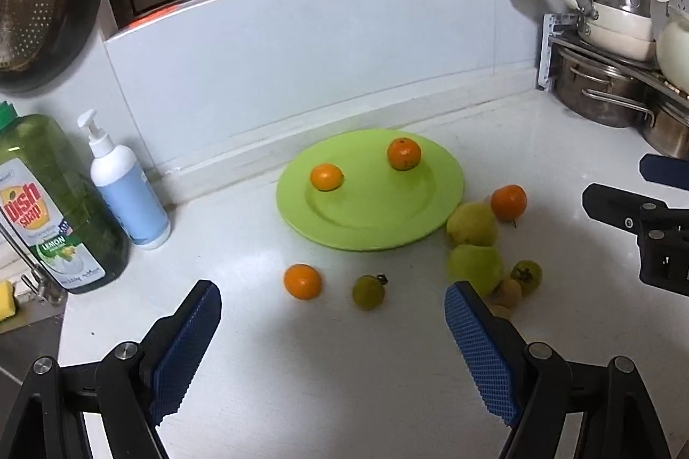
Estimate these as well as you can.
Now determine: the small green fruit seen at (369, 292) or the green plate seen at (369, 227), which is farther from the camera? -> The green plate
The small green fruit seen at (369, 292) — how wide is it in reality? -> About 28 mm
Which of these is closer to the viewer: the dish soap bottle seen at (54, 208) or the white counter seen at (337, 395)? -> The white counter
